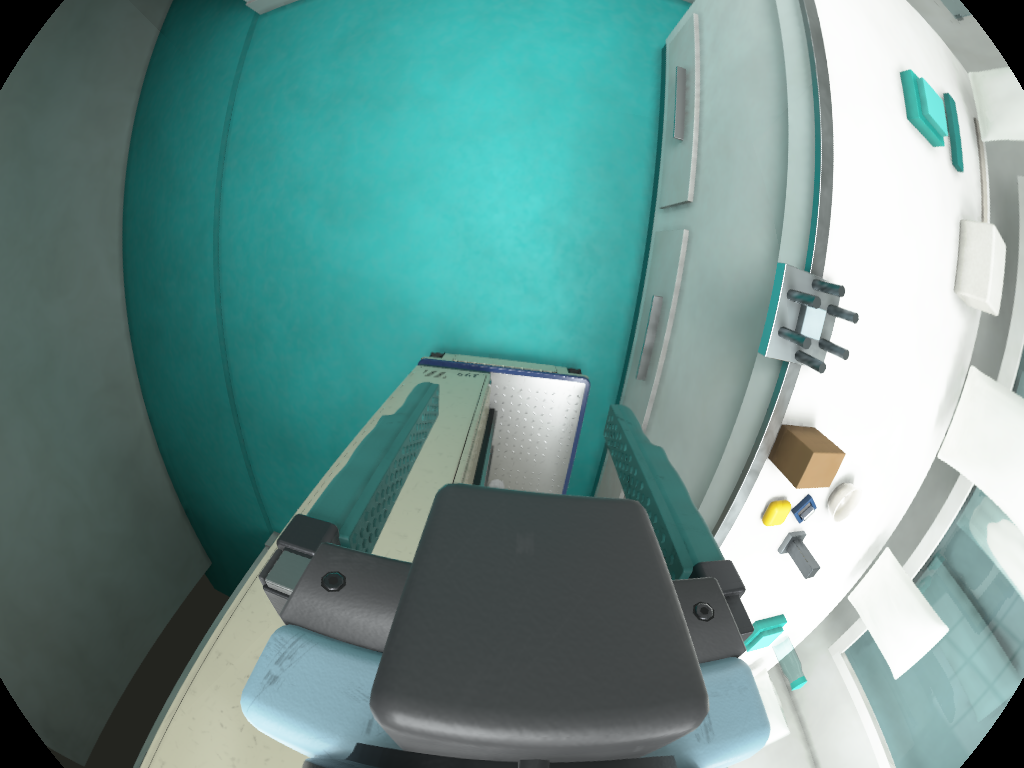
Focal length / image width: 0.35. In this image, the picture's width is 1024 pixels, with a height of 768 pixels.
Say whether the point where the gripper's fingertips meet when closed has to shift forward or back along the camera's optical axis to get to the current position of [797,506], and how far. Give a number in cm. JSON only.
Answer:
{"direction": "forward", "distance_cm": 33.9}

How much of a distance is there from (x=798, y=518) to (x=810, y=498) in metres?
0.049

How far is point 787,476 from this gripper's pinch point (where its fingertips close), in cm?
49.9

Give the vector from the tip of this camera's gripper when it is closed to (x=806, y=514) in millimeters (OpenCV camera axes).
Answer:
(568, 242, 324)

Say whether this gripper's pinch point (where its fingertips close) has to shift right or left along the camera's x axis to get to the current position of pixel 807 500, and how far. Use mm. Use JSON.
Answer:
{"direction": "right", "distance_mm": 566}

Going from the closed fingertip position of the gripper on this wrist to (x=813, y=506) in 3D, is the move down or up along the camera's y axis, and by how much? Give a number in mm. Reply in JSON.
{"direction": "down", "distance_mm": 231}

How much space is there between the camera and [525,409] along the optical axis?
48.48 inches

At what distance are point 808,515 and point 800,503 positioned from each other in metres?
0.032

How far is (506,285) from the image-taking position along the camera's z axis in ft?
4.045

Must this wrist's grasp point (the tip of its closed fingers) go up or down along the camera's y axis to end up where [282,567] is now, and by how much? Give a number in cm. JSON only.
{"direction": "down", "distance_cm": 2.6}

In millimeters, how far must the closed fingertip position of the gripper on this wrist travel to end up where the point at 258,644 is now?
421

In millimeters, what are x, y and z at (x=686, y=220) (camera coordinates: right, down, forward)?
(473, -443, 814)

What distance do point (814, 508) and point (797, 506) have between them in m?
0.052

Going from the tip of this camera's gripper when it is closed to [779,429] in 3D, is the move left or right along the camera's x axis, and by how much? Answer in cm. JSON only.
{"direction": "right", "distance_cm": 42.2}

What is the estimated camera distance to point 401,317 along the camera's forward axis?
1291mm

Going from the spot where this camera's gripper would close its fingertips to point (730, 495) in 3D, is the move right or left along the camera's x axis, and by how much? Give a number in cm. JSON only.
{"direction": "right", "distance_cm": 37.2}

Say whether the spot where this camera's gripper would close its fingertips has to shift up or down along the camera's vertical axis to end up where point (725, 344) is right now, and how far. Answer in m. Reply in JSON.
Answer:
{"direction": "up", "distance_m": 0.092}

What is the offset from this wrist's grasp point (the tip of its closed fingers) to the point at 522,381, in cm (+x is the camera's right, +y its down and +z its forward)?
(3.0, -2.1, 102.5)

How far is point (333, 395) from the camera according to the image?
4.683 feet

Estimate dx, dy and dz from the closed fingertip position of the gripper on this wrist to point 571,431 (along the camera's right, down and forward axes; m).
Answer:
(0.208, 0.158, 1.087)
